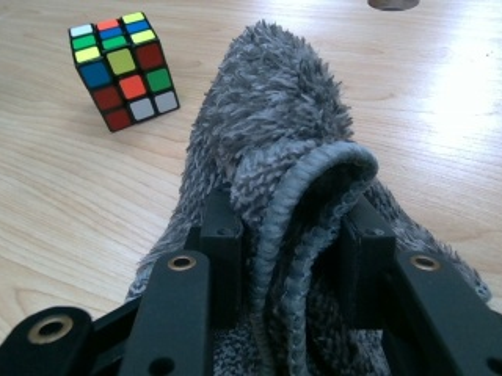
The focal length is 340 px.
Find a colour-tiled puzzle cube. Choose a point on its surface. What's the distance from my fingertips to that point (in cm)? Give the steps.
Where the fingertips would meet: at (281, 207), depth ≈ 11.2 cm
Colour-tiled puzzle cube: at (115, 44), depth ≈ 22.1 cm
Ahead = object depth - fingertip depth = 22.1 - 11.2 = 10.9 cm
Right of the fingertips ≈ -10.0 cm
Down from the fingertips ≈ -10.0 cm
Straight-line distance = sqrt(ahead^2 + right^2 + down^2) = sqrt(10.9^2 + (-10.0)^2 + (-10.0)^2) = 17.9 cm
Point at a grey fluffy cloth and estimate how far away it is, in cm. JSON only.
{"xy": [284, 185], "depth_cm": 7.2}
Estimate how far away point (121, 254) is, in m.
0.18
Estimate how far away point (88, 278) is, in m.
0.18
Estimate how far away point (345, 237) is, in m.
0.08
